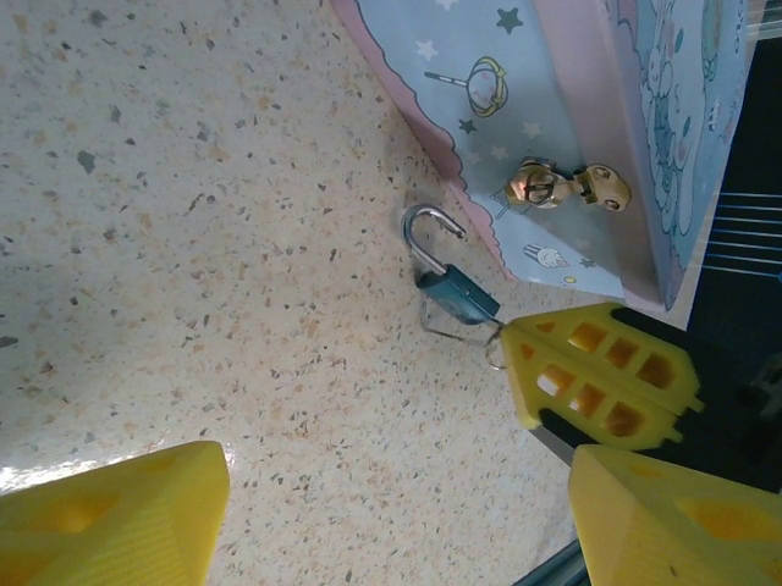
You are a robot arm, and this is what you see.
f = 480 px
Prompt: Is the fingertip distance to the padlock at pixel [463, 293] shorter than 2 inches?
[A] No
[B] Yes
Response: A

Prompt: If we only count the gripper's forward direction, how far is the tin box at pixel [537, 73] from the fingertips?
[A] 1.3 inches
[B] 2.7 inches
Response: B

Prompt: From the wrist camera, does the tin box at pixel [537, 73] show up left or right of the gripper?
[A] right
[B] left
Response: A

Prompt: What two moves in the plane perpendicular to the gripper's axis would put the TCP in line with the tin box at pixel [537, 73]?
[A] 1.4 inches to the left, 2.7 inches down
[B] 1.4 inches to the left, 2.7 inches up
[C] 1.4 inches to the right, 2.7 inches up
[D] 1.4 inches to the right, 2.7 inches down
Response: C

